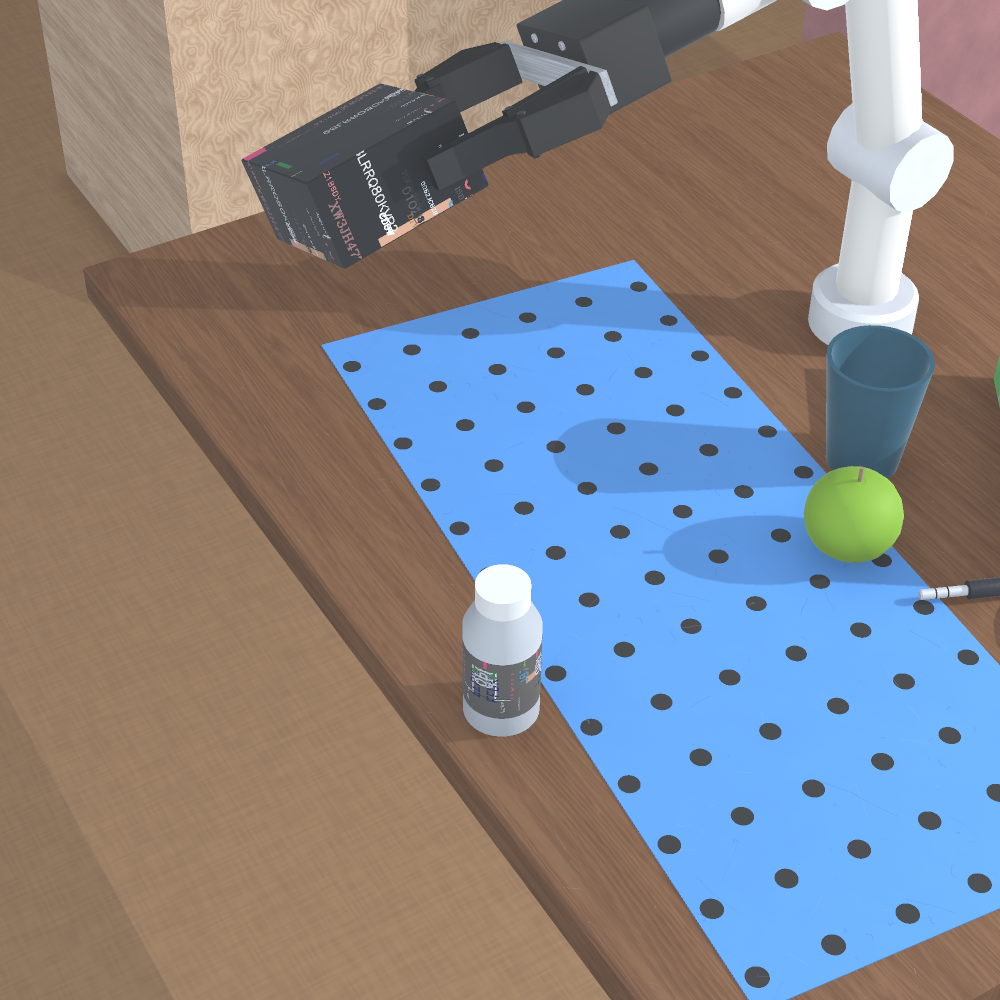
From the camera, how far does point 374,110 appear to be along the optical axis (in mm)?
979

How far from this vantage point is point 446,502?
1.184 metres

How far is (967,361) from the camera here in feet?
4.255

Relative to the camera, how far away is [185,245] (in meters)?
1.392

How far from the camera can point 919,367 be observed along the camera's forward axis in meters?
1.177

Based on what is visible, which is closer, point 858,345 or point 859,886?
point 859,886

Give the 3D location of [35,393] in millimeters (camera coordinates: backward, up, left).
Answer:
(-2535, 144, 629)

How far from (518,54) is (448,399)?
0.293 meters

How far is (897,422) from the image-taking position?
3.808 feet

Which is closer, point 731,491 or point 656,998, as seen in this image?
point 656,998

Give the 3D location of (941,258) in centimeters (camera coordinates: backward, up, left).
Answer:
(-138.8, 17.9, -32.7)

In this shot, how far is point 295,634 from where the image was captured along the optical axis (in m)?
2.208

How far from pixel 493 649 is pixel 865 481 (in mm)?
269

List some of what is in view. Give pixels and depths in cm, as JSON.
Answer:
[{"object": "bottle", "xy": [502, 653], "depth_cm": 99.7}, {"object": "cup", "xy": [869, 411], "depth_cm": 115.2}]

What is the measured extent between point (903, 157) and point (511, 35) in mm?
1457

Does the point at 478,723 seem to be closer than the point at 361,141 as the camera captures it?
No

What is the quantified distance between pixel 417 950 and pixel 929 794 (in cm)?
97.3

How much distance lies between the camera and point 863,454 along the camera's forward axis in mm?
1181
